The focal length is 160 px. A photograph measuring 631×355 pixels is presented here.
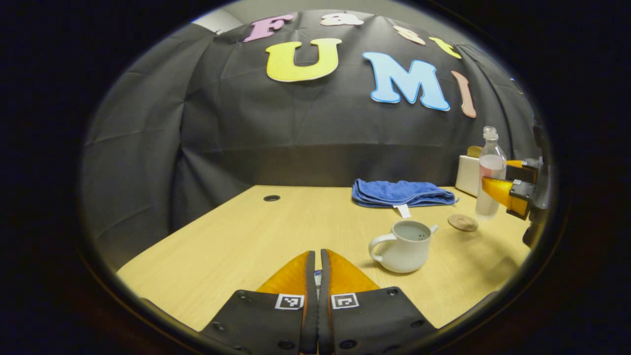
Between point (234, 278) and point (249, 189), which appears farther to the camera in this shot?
point (249, 189)

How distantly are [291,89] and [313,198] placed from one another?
1.587ft

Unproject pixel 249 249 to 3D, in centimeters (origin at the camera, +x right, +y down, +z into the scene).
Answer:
(-11.8, 13.6, 24.1)

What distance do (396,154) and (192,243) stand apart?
720mm

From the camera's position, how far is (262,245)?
26.0cm

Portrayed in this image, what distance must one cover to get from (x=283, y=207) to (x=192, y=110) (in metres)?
0.702

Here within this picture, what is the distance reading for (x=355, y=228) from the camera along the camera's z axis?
0.327 meters

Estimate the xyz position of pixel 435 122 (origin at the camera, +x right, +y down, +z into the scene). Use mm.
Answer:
(517, -296, 486)

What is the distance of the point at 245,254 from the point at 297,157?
456 millimetres

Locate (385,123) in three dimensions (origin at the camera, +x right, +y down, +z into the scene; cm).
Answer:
(27.5, -26.5, 53.5)

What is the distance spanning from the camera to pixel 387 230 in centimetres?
30.2

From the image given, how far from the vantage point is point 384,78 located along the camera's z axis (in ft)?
1.553

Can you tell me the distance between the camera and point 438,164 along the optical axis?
542 mm

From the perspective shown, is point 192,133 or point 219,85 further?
point 192,133

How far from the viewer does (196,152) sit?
58.9 cm

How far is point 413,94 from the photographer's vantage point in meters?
0.476

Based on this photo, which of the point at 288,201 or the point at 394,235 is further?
the point at 288,201

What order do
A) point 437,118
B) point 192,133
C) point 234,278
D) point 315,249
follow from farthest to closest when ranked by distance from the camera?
point 192,133
point 437,118
point 315,249
point 234,278

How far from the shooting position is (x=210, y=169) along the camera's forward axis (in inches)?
24.74

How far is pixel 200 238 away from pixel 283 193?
368mm

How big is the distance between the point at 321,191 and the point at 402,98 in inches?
21.88

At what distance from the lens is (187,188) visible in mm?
625

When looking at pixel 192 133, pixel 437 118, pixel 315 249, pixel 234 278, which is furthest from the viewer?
pixel 192 133
